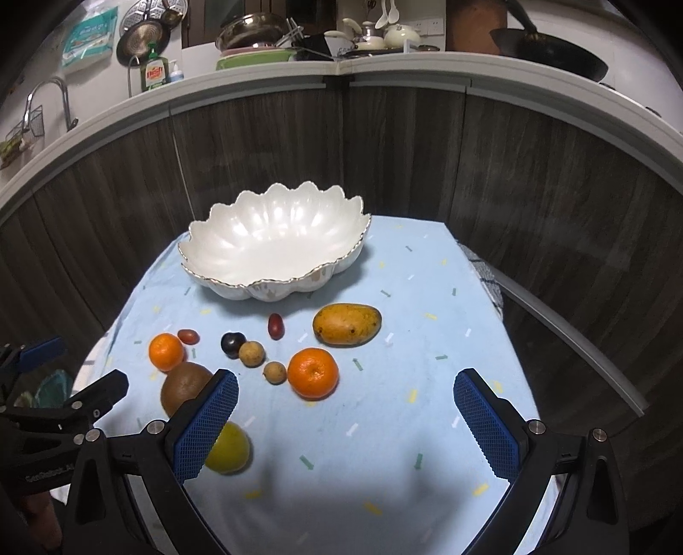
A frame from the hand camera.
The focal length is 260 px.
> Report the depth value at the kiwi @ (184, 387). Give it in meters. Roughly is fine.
0.19 m
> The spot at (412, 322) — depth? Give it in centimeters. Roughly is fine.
30 cm
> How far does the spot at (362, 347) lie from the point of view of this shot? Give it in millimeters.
280 mm
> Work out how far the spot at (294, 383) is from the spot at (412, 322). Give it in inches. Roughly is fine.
6 in
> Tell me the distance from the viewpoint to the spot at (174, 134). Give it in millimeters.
404 mm
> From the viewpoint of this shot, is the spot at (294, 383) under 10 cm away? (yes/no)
No
